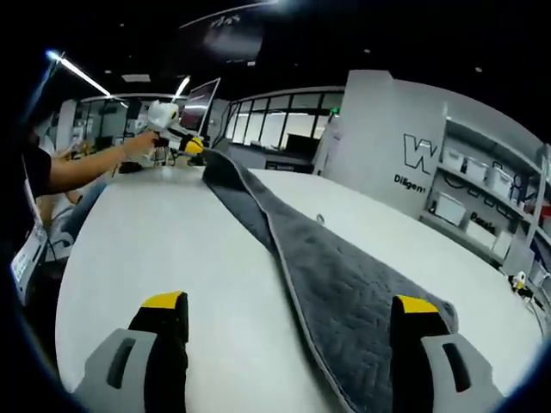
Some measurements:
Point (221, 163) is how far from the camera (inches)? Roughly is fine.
About 20 inches.
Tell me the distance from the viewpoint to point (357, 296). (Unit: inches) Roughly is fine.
About 8 inches.
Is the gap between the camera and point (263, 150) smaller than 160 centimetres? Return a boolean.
False
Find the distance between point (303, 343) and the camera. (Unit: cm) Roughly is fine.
About 14 centimetres.
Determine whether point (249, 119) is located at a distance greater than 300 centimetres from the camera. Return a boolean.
True
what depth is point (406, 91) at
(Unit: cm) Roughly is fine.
About 179 centimetres.
